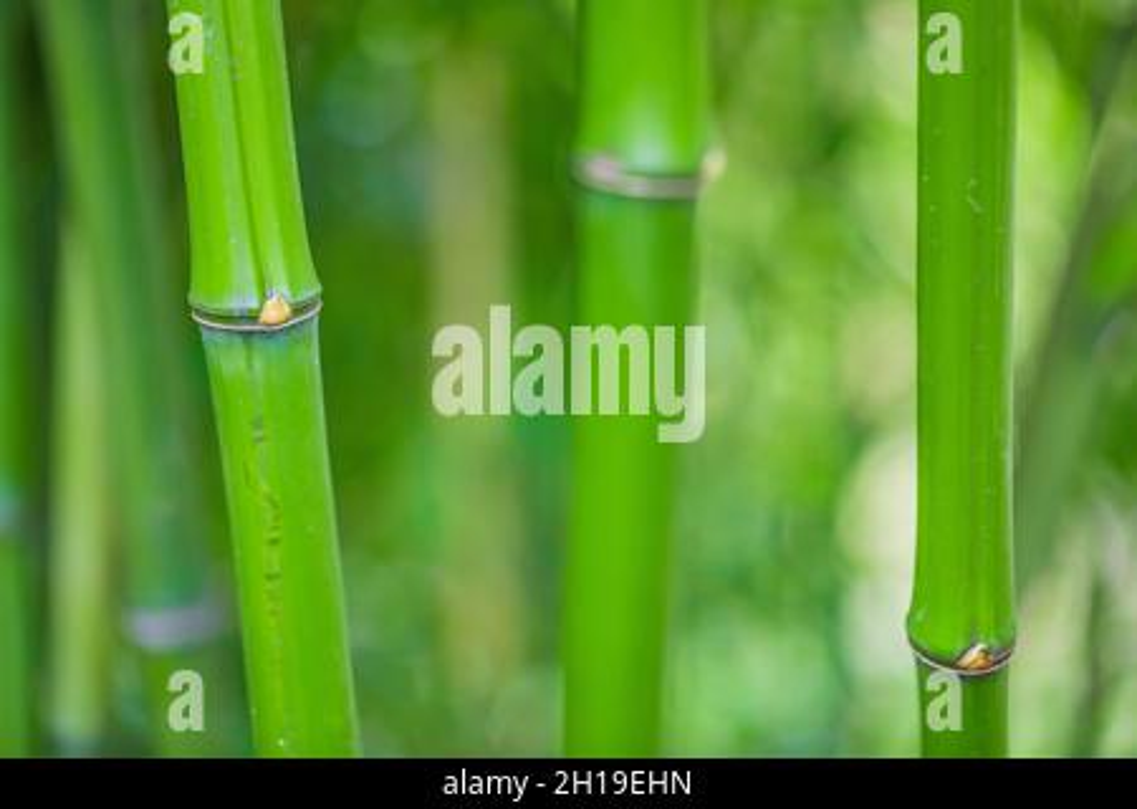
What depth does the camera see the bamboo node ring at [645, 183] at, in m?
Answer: 0.999 m
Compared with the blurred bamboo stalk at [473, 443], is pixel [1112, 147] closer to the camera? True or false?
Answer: true
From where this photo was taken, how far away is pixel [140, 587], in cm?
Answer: 119.1 cm
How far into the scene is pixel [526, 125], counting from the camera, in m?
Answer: 1.563 m
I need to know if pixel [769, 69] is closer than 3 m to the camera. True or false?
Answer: true
